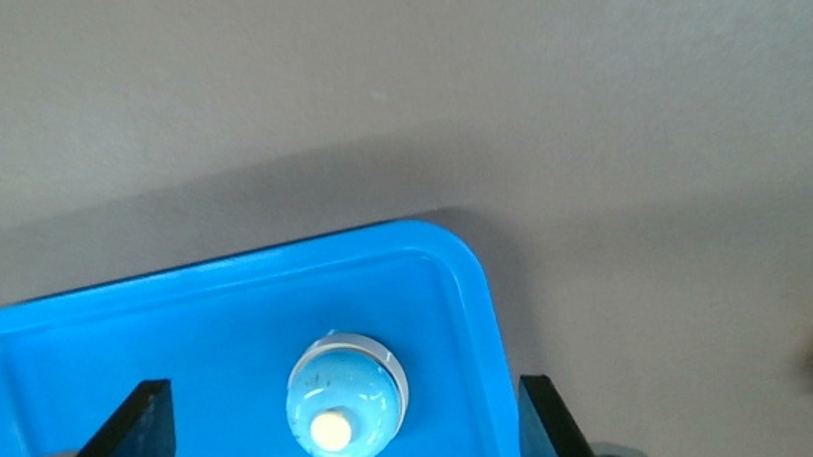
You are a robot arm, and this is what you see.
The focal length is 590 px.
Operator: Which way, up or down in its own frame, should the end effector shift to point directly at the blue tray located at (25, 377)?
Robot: Down
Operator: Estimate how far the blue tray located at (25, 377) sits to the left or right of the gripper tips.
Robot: Left: 210 millimeters
